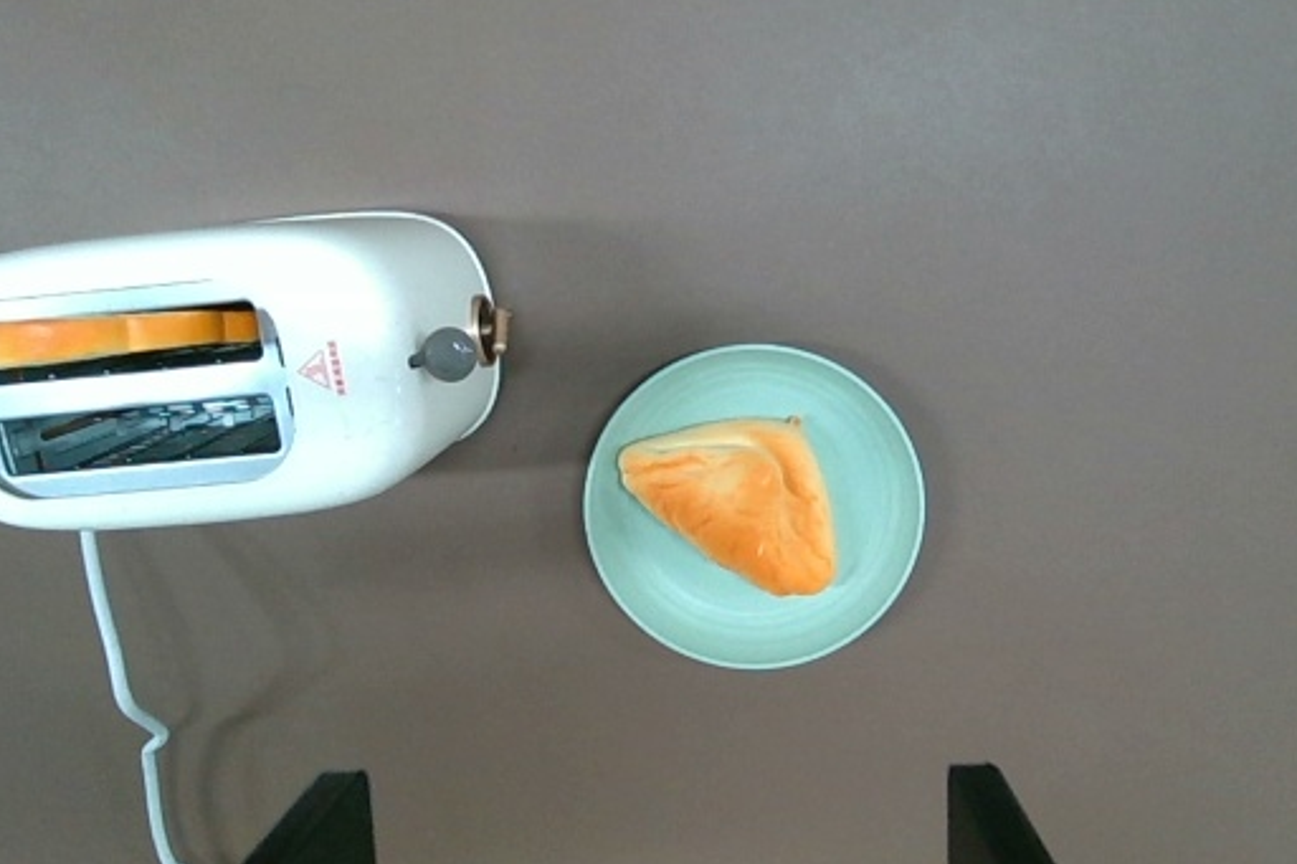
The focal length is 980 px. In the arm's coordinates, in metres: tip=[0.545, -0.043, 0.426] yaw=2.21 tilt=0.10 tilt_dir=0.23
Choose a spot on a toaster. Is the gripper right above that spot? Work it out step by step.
Toaster: pixel (368, 371)
Spot straight below the gripper: (745, 357)
Offset right in the picture ≈ -0.157 m
Offset up in the picture ≈ 0.021 m
Picture right, in the arm's axes = (cos(yaw), sin(yaw)) = (cos(2.21), sin(2.21)) = (-0.597, 0.803)
Picture up, in the arm's axes = (-sin(yaw), cos(yaw)) = (-0.803, -0.597)
Move = offset right × picture right + offset up × picture up = -0.157 × (-0.597, 0.803) + 0.021 × (-0.803, -0.597) = (0.077, -0.139) m
Target = tip + move = (0.545, -0.043) + (0.077, -0.139) = (0.622, -0.182) m
Length of the move = √(0.077² + (-0.139)²) = 0.159 m
Lined up (within 0.02 m)? 0.159 ≥ 0.02, so no
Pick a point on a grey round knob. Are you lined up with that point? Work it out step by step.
Grey round knob: pixel (447, 353)
Spot straight below the gripper: (745, 357)
Offset right in the picture ≈ -0.127 m
Offset up in the picture ≈ 0.025 m
Picture right, in the arm's axes = (cos(yaw), sin(yaw)) = (cos(2.21), sin(2.21)) = (-0.597, 0.803)
Picture up, in the arm's axes = (-sin(yaw), cos(yaw)) = (-0.803, -0.597)
Move = offset right × picture right + offset up × picture up = -0.127 × (-0.597, 0.803) + 0.025 × (-0.803, -0.597) = (0.056, -0.117) m
Target = tip + move = (0.545, -0.043) + (0.056, -0.117) = (0.601, -0.160) m
Length of the move = √(0.056² + (-0.117)²) = 0.130 m
Lined up (within 0.02 m)? 0.130 ≥ 0.02, so no
